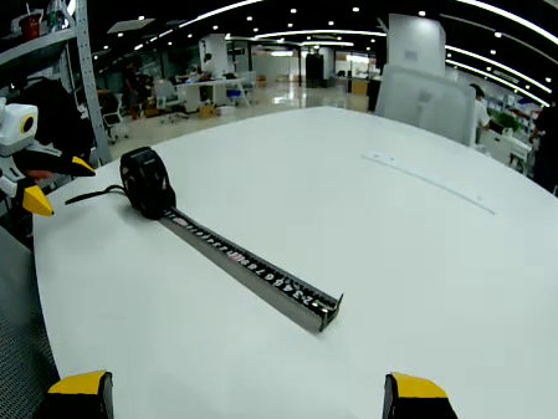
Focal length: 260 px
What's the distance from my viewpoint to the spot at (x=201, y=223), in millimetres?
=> Roughly 286 mm.
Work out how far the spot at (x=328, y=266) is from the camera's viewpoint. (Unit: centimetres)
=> Somewhere near 23.0 cm.
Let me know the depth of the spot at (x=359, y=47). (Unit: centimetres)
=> It's 498.6 cm away.
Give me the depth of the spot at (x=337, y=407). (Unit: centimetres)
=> Maybe 12.4 cm.
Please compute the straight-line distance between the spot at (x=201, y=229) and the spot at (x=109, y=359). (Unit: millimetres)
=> They're about 164 mm apart.
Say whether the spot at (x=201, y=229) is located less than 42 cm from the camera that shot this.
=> yep
